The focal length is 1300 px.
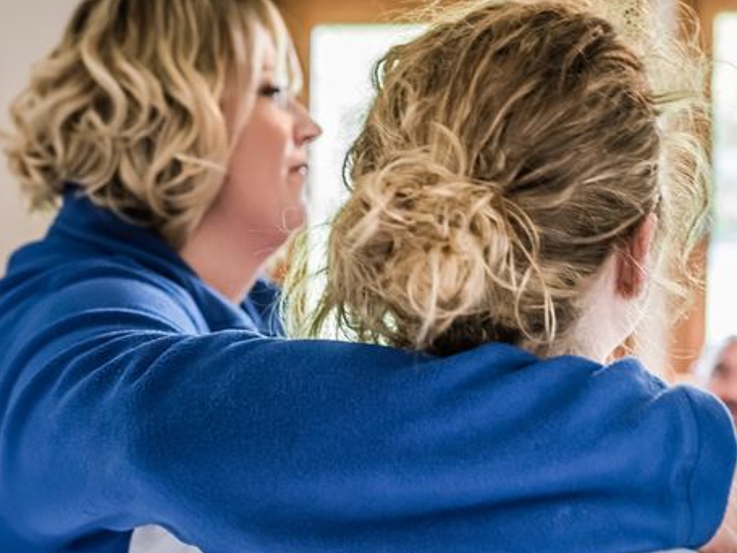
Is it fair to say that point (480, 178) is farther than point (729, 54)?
No

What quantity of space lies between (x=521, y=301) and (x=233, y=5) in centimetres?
73

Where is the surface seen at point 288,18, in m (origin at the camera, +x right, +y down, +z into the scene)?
(-0.26, -0.85, 4.32)

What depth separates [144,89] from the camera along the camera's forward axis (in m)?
1.35

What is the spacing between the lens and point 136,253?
4.20ft

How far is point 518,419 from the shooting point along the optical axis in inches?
27.8

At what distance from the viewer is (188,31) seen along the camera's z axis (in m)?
1.39

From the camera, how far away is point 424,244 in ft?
2.44

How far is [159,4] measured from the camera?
55.4 inches

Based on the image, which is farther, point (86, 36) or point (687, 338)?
point (687, 338)

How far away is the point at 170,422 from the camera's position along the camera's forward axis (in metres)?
0.74

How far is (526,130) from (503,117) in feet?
0.05

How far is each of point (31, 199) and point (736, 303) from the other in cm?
323

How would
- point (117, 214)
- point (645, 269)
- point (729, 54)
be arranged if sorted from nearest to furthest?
1. point (645, 269)
2. point (117, 214)
3. point (729, 54)

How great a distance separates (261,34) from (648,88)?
2.20 feet

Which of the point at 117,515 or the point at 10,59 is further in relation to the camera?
the point at 10,59

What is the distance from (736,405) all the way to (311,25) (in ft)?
6.30

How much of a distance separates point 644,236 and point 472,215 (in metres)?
0.17

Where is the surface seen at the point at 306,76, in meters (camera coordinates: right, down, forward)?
(-0.21, -0.67, 4.35)

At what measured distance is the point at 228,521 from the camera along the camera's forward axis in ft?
2.39

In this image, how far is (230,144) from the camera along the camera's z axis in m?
1.41

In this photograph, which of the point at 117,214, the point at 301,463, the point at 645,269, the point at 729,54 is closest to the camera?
the point at 301,463

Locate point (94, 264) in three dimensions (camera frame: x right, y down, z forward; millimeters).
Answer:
(-231, -10, 1099)
